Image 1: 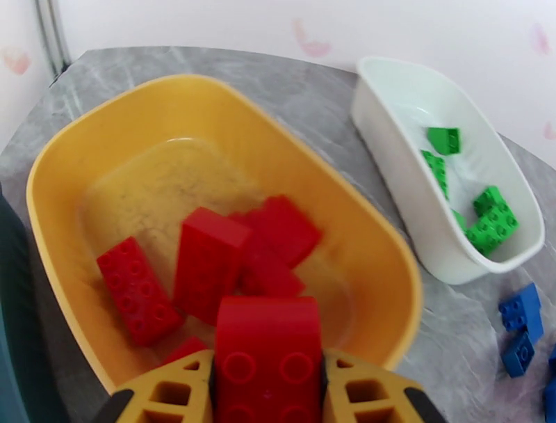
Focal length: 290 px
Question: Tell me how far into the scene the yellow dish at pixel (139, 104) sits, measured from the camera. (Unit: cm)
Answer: 19.7 cm

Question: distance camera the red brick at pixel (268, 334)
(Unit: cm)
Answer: 7.1 cm

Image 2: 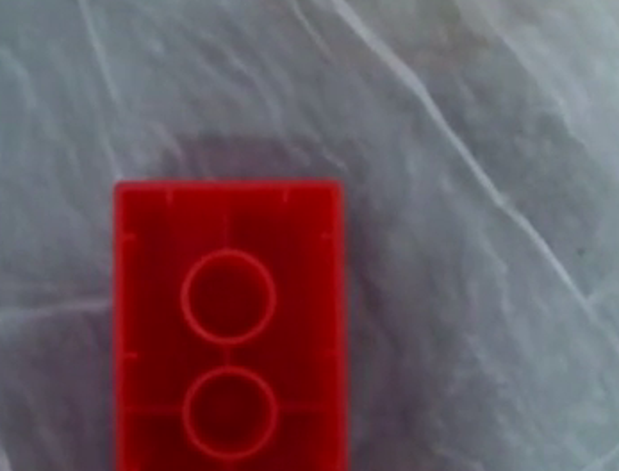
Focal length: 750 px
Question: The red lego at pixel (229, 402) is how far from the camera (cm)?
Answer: 10.0 cm

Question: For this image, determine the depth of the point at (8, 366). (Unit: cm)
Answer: 11.7 cm

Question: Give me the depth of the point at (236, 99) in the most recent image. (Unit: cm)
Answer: 12.9 cm

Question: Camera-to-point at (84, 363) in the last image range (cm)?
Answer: 11.9 cm

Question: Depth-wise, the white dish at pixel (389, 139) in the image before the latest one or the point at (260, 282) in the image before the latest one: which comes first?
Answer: the point at (260, 282) in the image before the latest one

